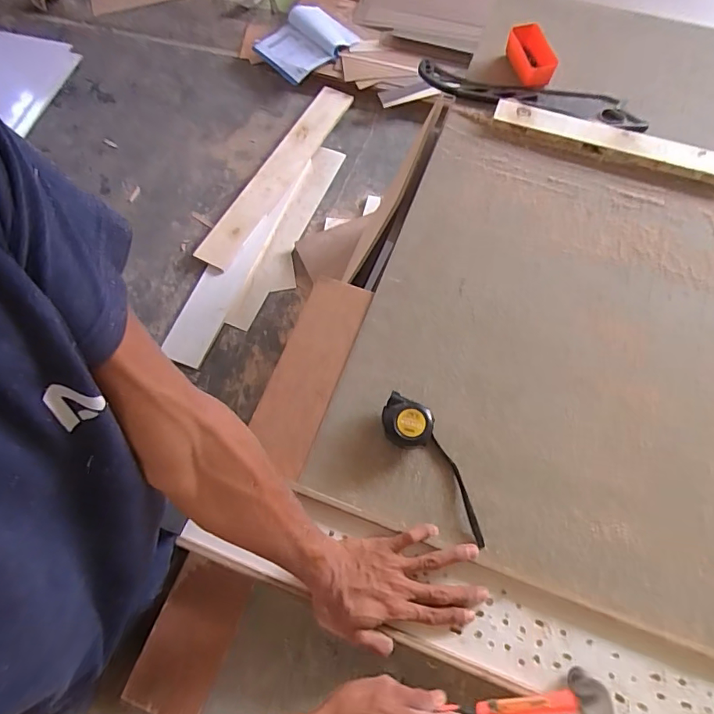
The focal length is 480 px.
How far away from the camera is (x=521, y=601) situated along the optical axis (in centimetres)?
53.0

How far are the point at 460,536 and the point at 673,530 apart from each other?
0.860ft

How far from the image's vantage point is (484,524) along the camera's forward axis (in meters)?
0.582

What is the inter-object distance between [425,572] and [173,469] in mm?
332

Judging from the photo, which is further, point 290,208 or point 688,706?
point 290,208

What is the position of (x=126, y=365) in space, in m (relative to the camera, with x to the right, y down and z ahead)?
(-0.140, 0.005, 0.288)

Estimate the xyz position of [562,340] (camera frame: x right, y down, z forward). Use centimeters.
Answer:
(29.4, -2.4, 67.9)

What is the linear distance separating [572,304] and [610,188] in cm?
22.2

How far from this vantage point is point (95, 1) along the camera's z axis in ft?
6.692

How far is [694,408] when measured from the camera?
25.44 inches

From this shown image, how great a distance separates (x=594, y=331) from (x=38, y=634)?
0.698 meters

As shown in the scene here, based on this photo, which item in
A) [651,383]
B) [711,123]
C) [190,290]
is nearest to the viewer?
[651,383]

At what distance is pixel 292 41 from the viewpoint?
184.6cm

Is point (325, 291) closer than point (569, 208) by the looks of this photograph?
Yes

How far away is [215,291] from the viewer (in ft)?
5.166

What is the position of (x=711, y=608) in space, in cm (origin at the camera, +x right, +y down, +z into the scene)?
(39.7, 28.3, 53.3)

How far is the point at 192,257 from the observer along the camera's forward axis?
5.251ft

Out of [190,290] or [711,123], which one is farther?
[190,290]

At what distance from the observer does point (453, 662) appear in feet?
1.640

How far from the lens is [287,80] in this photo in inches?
73.16

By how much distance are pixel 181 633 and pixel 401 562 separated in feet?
0.876

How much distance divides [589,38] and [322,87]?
118.7cm

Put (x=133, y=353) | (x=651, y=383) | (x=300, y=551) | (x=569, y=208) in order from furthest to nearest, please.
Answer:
(x=569, y=208)
(x=651, y=383)
(x=300, y=551)
(x=133, y=353)
